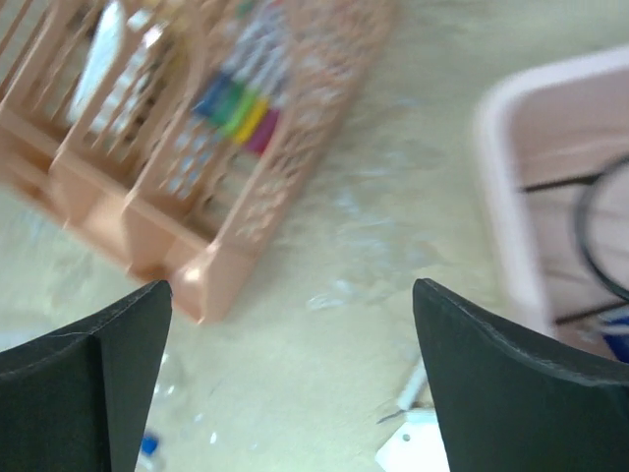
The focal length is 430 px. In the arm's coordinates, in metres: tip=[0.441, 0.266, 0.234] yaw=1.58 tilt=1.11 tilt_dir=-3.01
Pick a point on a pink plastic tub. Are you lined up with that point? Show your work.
Pink plastic tub: pixel (601, 105)
Going straight down, the gripper lands at: (356, 311)
Gap right in the picture ≈ 0.154 m
Gap up in the picture ≈ 0.111 m
Picture right, in the arm's axes = (cos(yaw), sin(yaw)) = (cos(1.58), sin(1.58)) = (-0.009, 1.000)
Picture up, in the arm's axes = (-sin(yaw), cos(yaw)) = (-1.000, -0.009)
Move = gap right × picture right + gap up × picture up = 0.154 × (-0.009, 1.000) + 0.111 × (-1.000, -0.009) = (-0.112, 0.153) m
New position = tip + move = (0.441, 0.266) + (-0.112, 0.153) = (0.329, 0.419) m
Length of the move = √((-0.112)² + 0.153²) = 0.190 m
Lined up (within 0.02 m)? 0.190 ≥ 0.02, so no
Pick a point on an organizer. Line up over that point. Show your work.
Organizer: pixel (57, 115)
Going straight down, the gripper lands at: (356, 311)
Gap right in the picture ≈ -0.279 m
Gap up in the picture ≈ 0.189 m
Picture right, in the arm's axes = (cos(yaw), sin(yaw)) = (cos(1.58), sin(1.58)) = (-0.009, 1.000)
Picture up, in the arm's axes = (-sin(yaw), cos(yaw)) = (-1.000, -0.009)
Move = gap right × picture right + gap up × picture up = -0.279 × (-0.009, 1.000) + 0.189 × (-1.000, -0.009) = (-0.186, -0.281) m
New position = tip + move = (0.441, 0.266) + (-0.186, -0.281) = (0.255, -0.015) m
Length of the move = √((-0.186)² + (-0.281)²) = 0.337 m
Lined up before the move (within 0.02 m)? 0.337 ≥ 0.02, so no
